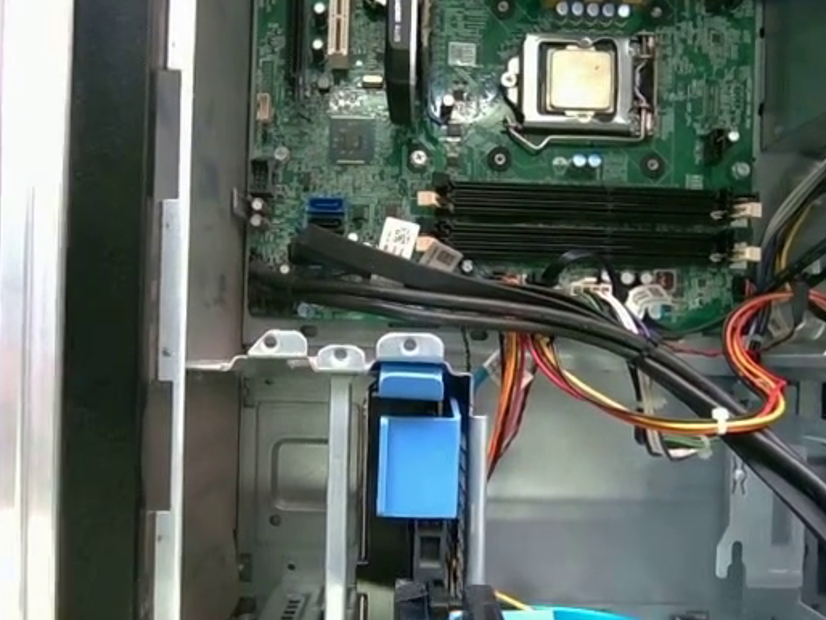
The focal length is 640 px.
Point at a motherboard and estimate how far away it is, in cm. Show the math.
Pixel: (507, 118)
Endpoints: (253, 125), (754, 149)
Apparent size = √((754 - 253)² + (149 - 125)²) = 502 px
Actual size ≈ 24.4 cm
Depth = focal length × actual size / apparent size = 640 × 24.4 / 502 = 31.1 cm
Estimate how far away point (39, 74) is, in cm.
32.1
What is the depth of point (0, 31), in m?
0.321
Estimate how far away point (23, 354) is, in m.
0.320
